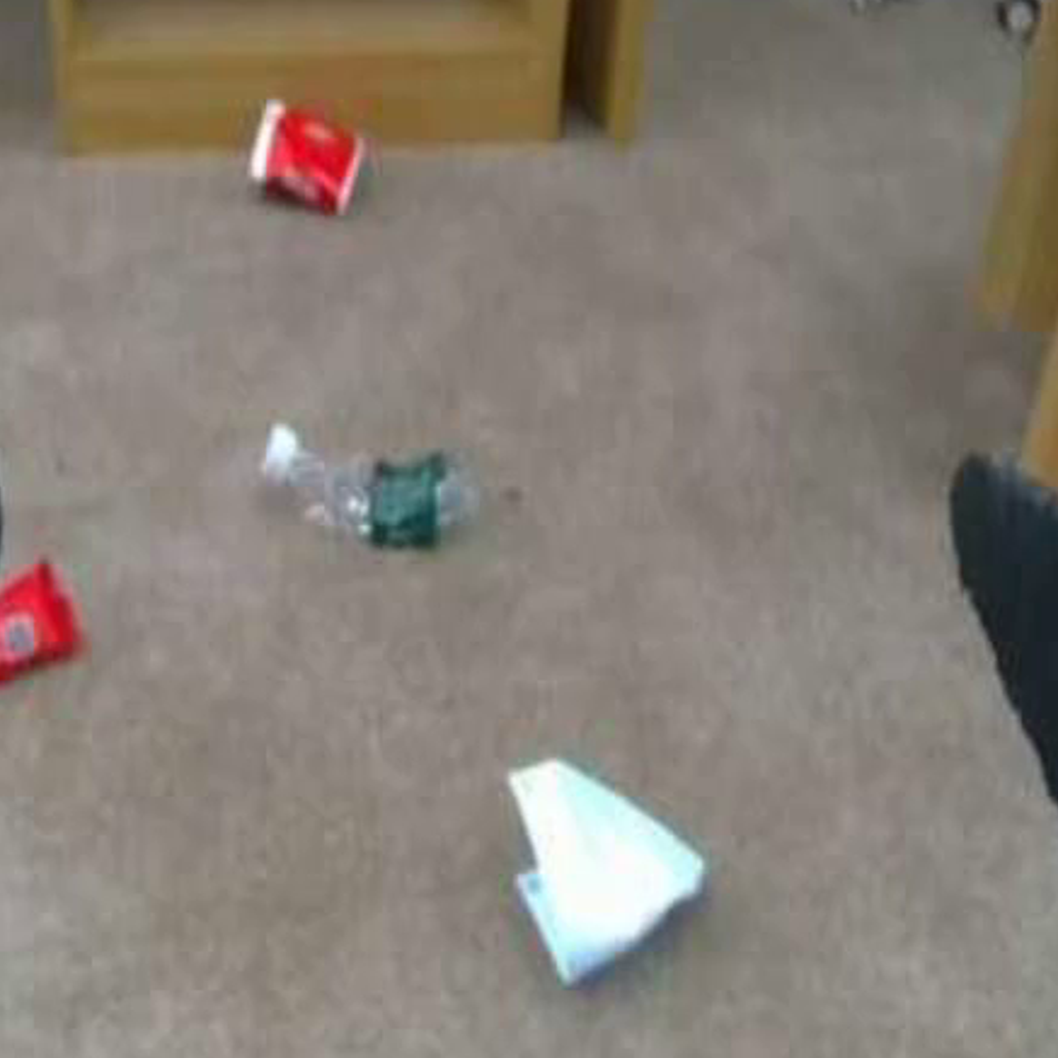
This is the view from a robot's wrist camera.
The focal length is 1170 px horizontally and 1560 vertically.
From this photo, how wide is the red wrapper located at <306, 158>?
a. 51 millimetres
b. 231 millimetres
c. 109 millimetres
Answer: c. 109 millimetres
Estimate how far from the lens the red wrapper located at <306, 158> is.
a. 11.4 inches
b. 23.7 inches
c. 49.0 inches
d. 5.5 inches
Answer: c. 49.0 inches
